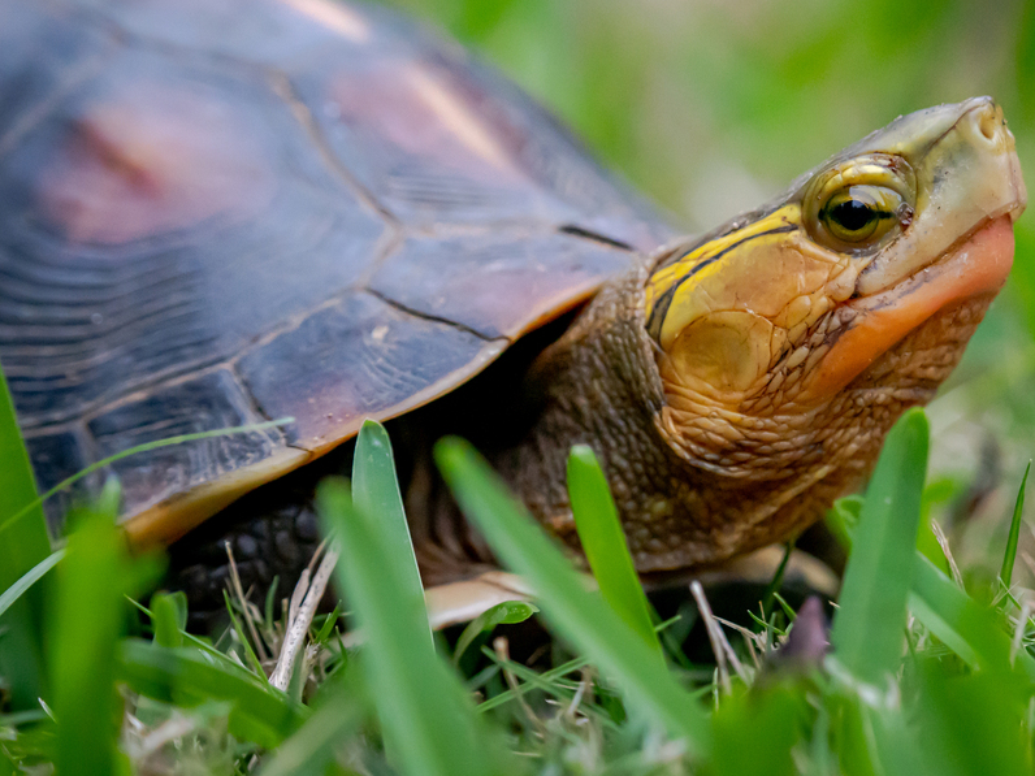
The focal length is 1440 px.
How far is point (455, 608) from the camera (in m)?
0.13
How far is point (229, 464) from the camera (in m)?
0.14
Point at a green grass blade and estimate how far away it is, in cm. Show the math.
Position in the image: (570, 597)
Edge pixels: (436, 445), (705, 751)
Apparent span = sqrt((705 - 436)^2 + (751 - 445)^2) = 407 px
True span ≈ 2.9 cm
Depth = focal length * true span / apparent span = 1440 * 2.9 / 407 = 10.3 cm
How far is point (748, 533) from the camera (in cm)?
14.5
